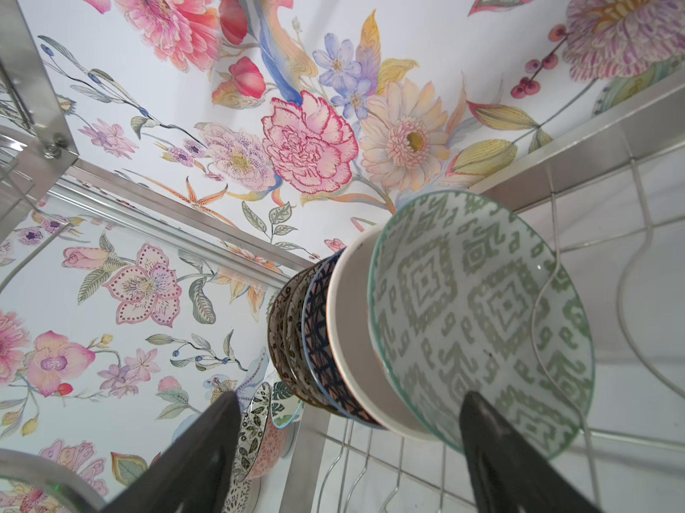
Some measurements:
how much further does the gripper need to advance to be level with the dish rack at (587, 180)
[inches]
4.2

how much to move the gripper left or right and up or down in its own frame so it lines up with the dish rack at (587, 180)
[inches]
5.5 right, 1.7 up

